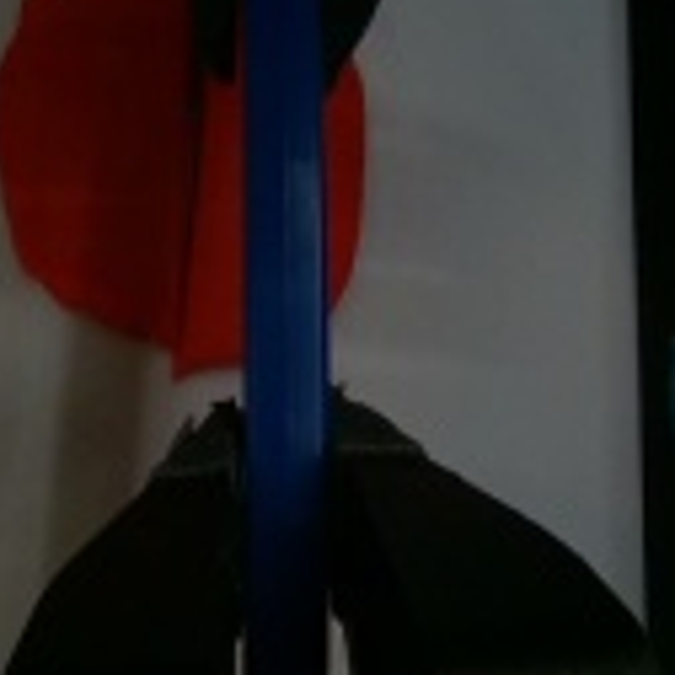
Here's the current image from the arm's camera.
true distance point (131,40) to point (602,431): 0.17 m.
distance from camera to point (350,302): 0.25 m.
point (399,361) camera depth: 0.25 m.
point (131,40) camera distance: 0.25 m.
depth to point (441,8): 0.28 m.
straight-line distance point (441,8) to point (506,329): 0.08 m.
